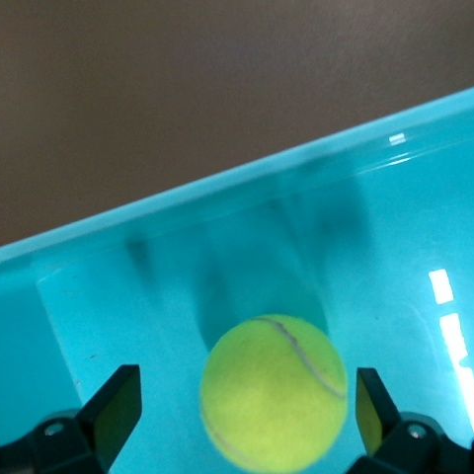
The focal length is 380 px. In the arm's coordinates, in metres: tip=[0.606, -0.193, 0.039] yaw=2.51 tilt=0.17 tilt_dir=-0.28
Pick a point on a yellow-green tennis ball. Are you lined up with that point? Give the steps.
Yellow-green tennis ball: pixel (273, 389)
Where the gripper would land: (251, 377)
Error right in the image ≈ 0.014 m
Error up in the image ≈ 0.010 m, after correcting for the viewing angle (in raw pixels, the point is below the landing spot)
Image right, in the arm's axes = (cos(yaw), sin(yaw)) = (cos(2.51), sin(2.51)) = (-0.807, 0.590)
Image up, in the arm's axes = (-sin(yaw), cos(yaw)) = (-0.590, -0.807)
Move = error right × image right + error up × image up = 0.014 × (-0.807, 0.590) + 0.010 × (-0.590, -0.807) = (-0.017, 0.000) m
Goal = tip + move = (0.606, -0.193) + (-0.017, 0.000) = (0.589, -0.193) m
Length of the move = √((-0.017)² + 0.000²) = 0.017 m
Lined up (within 0.02 m)? 0.017 < 0.02, so yes
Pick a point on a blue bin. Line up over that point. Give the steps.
Blue bin: pixel (425, 231)
Where the gripper would land: (251, 377)
Error right in the image ≈ 0.076 m
Error up in the image ≈ 0.059 m
Image right, in the arm's axes = (cos(yaw), sin(yaw)) = (cos(2.51), sin(2.51)) = (-0.807, 0.590)
Image up, in the arm's axes = (-sin(yaw), cos(yaw)) = (-0.590, -0.807)
Move = error right × image right + error up × image up = 0.076 × (-0.807, 0.590) + 0.059 × (-0.590, -0.807) = (-0.096, -0.003) m
Goal = tip + move = (0.606, -0.193) + (-0.096, -0.003) = (0.510, -0.196) m
Length of the move = √((-0.096)² + (-0.003)²) = 0.096 m
Lined up before moving (within 0.02 m)? 0.096 ≥ 0.02, so no
